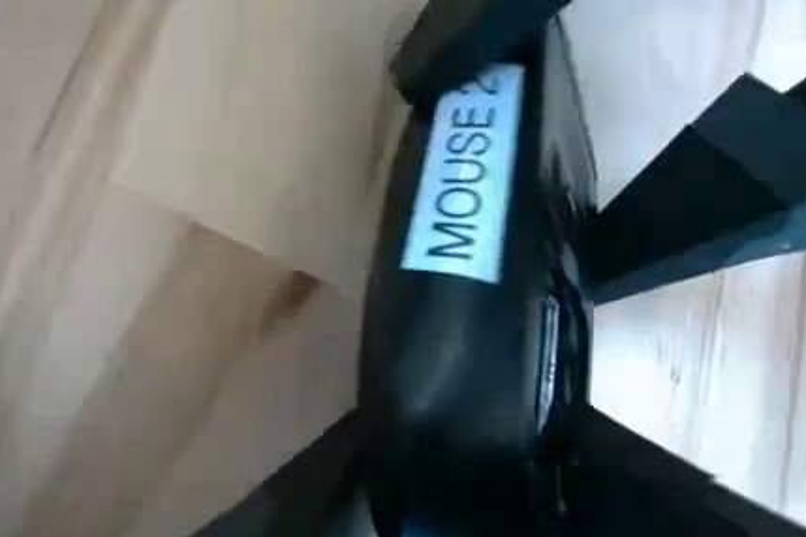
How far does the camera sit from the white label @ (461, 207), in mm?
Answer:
Its depth is about 84 mm.
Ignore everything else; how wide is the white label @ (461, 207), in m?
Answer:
Probably around 0.013 m.
